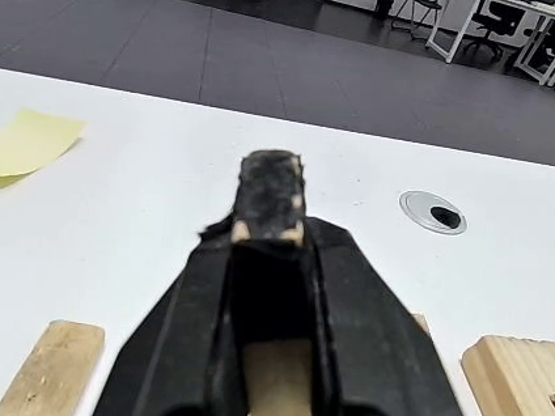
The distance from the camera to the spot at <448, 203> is 346 mm.
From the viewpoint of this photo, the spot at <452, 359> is 213 mm away.
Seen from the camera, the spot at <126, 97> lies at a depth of 371 mm.
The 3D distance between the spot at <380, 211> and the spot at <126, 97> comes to 248 mm.
